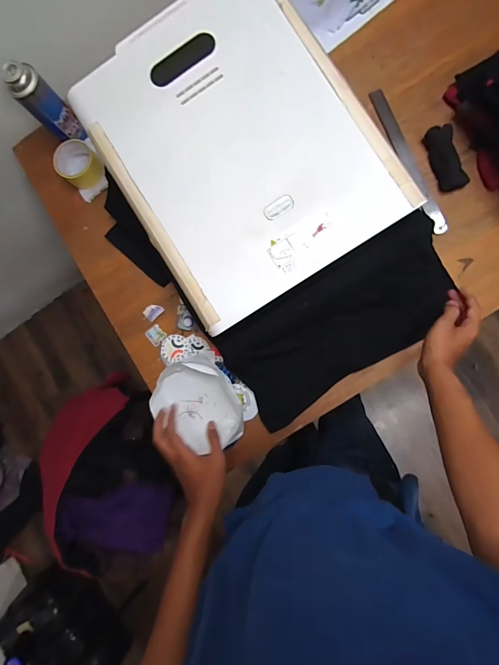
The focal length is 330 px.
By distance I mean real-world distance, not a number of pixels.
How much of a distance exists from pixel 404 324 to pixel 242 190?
0.408 m

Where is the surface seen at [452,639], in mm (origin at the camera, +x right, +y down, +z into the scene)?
(153, 230, 249)

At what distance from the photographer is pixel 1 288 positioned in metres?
1.421

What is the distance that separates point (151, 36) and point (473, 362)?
1488mm

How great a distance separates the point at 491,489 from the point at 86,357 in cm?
169.5

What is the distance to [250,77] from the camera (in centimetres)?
54.1

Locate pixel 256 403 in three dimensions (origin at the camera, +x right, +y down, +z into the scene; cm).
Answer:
(1.4, 14.7, 69.0)

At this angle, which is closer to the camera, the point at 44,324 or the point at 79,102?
the point at 79,102

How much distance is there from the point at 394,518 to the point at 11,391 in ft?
5.983

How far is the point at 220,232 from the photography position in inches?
21.63

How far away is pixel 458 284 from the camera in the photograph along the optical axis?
649 millimetres

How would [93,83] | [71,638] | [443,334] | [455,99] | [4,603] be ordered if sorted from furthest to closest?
1. [4,603]
2. [71,638]
3. [455,99]
4. [93,83]
5. [443,334]

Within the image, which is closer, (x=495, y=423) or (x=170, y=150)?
(x=170, y=150)

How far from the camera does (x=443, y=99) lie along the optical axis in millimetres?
672

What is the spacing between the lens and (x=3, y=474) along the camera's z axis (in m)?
1.580

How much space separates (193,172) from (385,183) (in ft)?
1.013

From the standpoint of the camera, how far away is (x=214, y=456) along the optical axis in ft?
1.762

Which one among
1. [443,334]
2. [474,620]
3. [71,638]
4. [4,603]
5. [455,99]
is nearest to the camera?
[474,620]

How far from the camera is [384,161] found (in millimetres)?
519

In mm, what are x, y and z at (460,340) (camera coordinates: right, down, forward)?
(327, 13, 513)

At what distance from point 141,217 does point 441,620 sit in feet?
2.064

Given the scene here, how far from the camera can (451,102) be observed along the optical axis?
667 mm

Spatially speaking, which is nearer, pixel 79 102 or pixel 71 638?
pixel 79 102
